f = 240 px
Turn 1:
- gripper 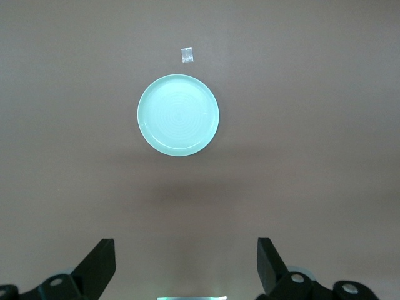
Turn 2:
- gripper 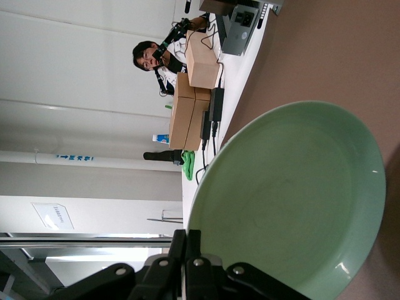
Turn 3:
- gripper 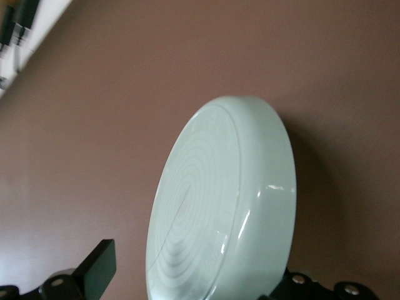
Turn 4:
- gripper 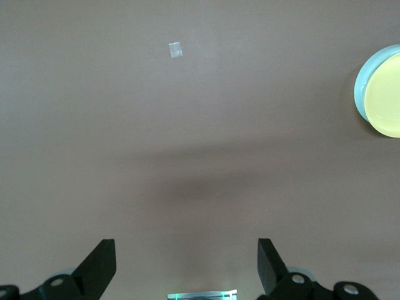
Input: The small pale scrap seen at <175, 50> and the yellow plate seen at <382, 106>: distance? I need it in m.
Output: 0.473 m.
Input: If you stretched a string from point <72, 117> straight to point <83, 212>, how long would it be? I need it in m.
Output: 0.245 m.
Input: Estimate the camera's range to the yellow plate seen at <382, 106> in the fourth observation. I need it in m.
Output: 0.530 m.
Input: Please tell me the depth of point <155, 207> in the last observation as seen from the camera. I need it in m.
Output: 0.622 m.
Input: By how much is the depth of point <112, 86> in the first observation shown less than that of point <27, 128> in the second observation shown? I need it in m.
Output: 1.981 m.
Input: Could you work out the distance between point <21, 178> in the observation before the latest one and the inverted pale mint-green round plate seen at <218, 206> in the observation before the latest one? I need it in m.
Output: 0.575 m.
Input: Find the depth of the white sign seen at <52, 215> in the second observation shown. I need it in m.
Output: 2.671 m.
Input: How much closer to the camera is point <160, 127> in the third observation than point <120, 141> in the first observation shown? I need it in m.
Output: 0.281 m.
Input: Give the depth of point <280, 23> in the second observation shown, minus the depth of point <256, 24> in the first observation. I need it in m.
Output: -0.094 m.
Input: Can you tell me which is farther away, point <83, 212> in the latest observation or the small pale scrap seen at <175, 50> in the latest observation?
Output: Point <83, 212> in the latest observation.
